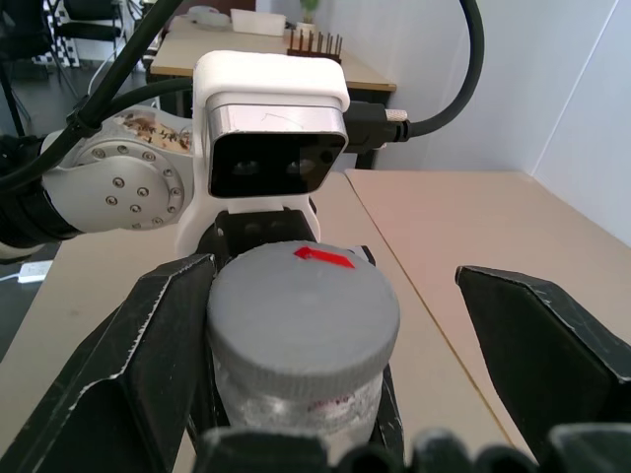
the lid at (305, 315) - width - 4 cm
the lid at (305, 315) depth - 9 cm
